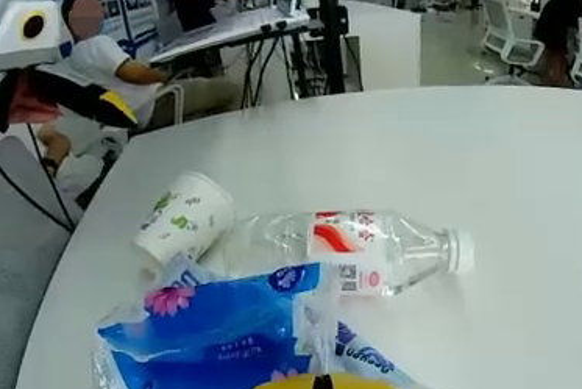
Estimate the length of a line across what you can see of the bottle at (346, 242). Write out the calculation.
Actual span ~ 5.5 cm
Edge pixels: (346, 211), (346, 292)
Span in pixels = 292 - 211 = 81 px
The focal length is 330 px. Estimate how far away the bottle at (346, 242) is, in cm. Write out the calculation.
Depth = focal length * actual span / span in pixels = 330 * 5.5 / 81 = 22.4 cm
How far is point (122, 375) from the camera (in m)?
0.144
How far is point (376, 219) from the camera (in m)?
0.222
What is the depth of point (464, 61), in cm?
325.4
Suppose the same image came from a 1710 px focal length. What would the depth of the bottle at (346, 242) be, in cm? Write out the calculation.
Depth = focal length * actual span / span in pixels = 1710 * 5.5 / 81 = 116.1 cm
